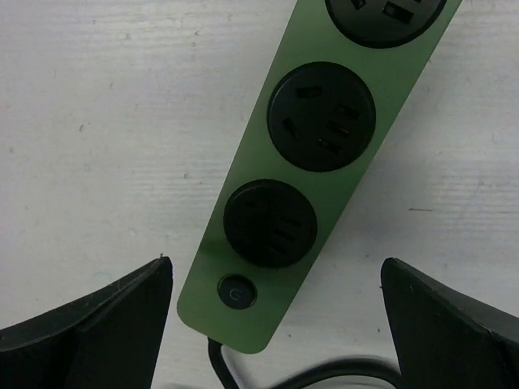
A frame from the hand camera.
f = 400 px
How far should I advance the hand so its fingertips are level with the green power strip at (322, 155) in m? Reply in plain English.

Projected onto the approach axis, the distance from the fingertips to the green power strip at (322, 155) comes to 0.023 meters.

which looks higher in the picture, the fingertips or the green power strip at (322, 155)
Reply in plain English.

The green power strip at (322, 155) is higher in the picture.

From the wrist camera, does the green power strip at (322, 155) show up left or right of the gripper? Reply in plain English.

With respect to the fingers, the green power strip at (322, 155) is located on the right.

